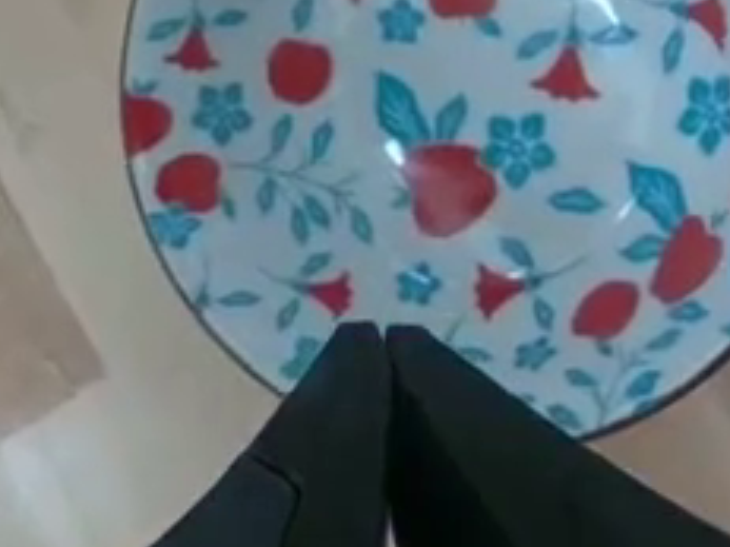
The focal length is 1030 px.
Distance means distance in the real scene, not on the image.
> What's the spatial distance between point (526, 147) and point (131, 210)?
10.5 cm.
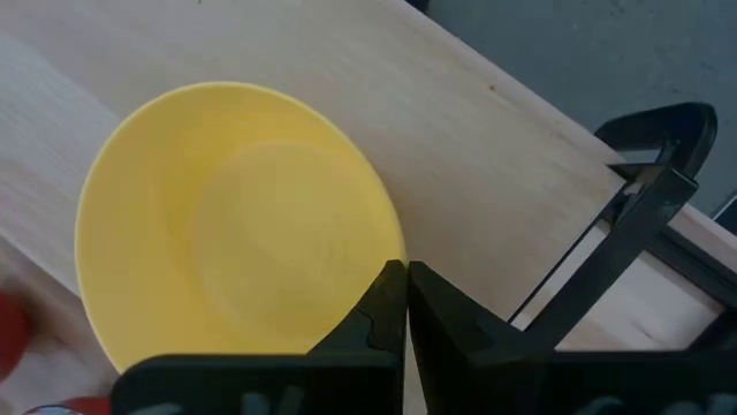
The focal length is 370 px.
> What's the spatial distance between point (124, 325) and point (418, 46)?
15.4 cm.
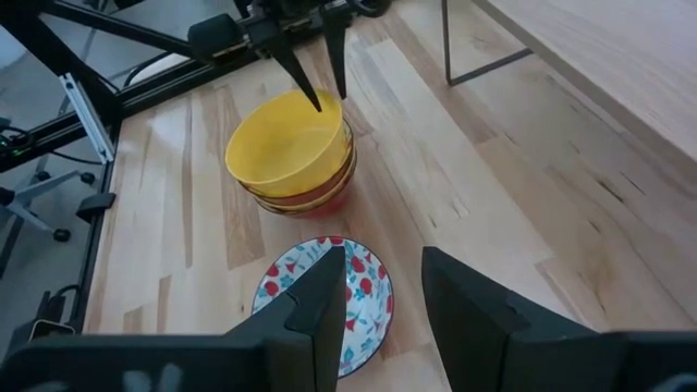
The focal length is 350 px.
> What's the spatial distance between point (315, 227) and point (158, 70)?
53.8 cm.
